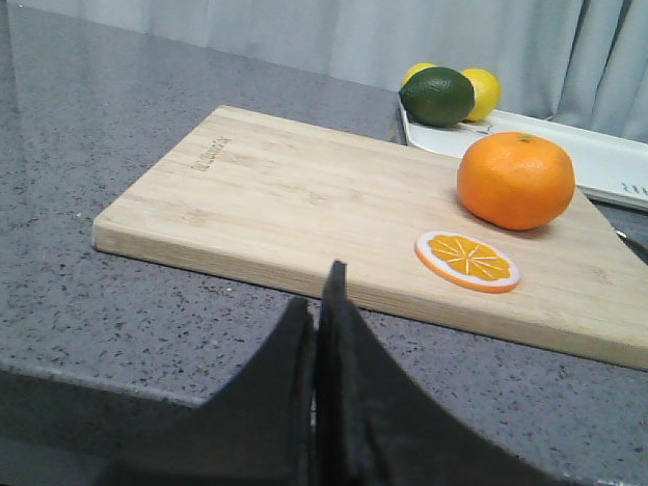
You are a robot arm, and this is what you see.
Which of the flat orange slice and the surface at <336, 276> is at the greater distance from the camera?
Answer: the flat orange slice
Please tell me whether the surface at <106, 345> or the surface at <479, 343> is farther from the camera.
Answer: The surface at <479, 343>, it's more distant.
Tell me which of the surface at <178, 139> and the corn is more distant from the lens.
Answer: I can't find the corn in this picture.
